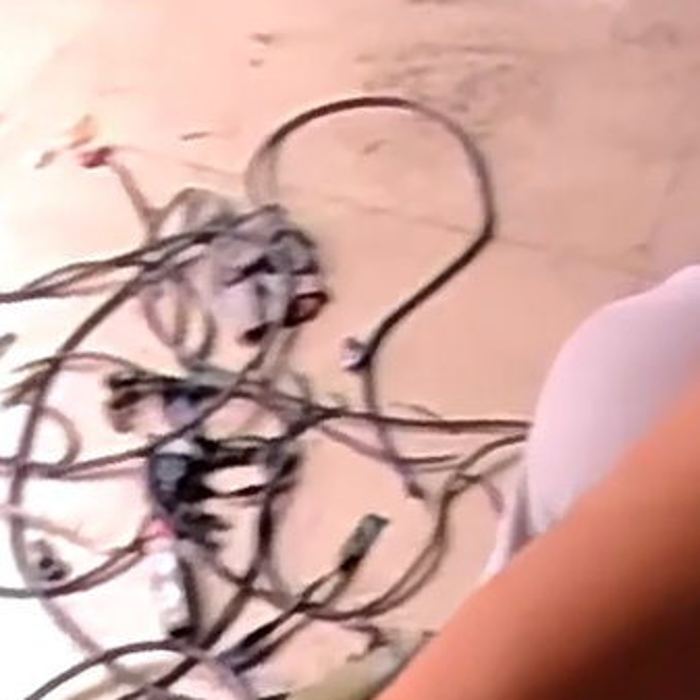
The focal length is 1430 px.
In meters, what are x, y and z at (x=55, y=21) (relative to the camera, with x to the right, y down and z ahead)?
(-0.289, -0.324, 1.436)

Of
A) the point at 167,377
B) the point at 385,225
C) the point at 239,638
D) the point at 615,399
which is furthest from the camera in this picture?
the point at 385,225

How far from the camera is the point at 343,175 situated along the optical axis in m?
1.23

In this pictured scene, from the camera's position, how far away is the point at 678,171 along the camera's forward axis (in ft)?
3.91

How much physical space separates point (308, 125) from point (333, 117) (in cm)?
2.5

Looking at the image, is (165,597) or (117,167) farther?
(117,167)

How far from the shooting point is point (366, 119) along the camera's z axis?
4.151 ft

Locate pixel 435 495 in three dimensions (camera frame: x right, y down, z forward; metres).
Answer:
(0.061, 0.103, 1.019)

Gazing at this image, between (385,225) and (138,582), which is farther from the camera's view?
(385,225)

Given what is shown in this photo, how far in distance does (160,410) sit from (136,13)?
52.8cm

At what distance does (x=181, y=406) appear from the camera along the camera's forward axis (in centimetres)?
108.2

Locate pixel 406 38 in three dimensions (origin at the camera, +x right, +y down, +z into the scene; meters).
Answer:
(0.054, -0.302, 1.378)

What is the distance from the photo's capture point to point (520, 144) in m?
1.27

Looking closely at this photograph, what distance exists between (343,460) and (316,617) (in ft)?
0.43

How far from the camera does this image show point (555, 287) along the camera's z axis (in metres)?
1.15

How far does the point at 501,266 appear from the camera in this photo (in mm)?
1167

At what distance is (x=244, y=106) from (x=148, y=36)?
14.9cm

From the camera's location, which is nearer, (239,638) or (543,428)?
(543,428)

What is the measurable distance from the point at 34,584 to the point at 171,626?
0.11 m

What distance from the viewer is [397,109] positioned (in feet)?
4.25

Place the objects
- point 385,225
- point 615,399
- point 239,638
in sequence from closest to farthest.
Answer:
point 615,399
point 239,638
point 385,225

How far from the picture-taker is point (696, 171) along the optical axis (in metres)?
1.19

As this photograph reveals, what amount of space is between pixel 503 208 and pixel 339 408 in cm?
25.9
